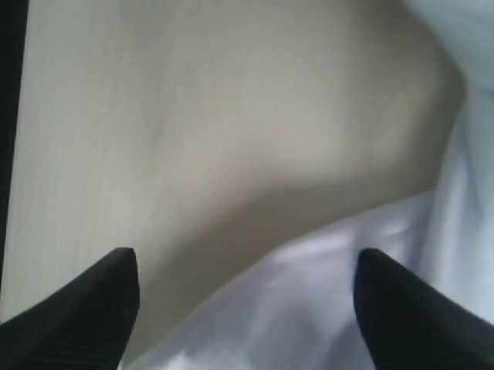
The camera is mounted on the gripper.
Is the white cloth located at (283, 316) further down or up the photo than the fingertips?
down
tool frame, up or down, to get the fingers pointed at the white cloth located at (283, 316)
down
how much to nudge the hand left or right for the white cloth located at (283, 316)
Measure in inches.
right 0.6in
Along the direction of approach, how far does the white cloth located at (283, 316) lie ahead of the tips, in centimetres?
0.9cm
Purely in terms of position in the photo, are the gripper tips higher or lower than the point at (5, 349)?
higher
